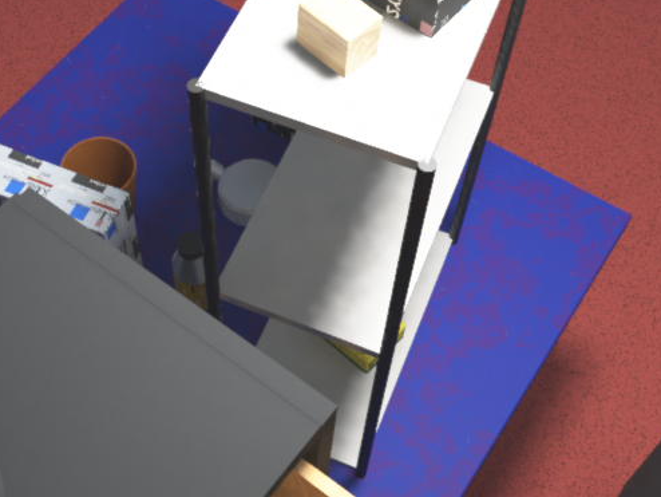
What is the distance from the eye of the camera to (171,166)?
1.36m

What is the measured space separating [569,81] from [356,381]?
4.559 feet

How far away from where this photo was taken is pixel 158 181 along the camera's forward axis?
1350mm

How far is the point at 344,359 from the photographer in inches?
48.04

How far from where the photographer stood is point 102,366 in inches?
22.67

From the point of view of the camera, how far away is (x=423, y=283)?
4.196ft

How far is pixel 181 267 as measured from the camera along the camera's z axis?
1169 mm

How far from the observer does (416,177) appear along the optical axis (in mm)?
694

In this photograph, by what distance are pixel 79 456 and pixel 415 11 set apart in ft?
1.23

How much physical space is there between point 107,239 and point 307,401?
0.55m

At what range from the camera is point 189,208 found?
4.367 feet

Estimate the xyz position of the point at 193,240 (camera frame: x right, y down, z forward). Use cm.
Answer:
(-14.9, -0.9, 115.5)

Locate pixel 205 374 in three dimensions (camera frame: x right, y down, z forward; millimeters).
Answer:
(-68, 68, 577)

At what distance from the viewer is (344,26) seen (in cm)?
69.5

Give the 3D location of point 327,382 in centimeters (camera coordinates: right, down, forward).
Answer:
(-0.4, 15.0, 120.4)
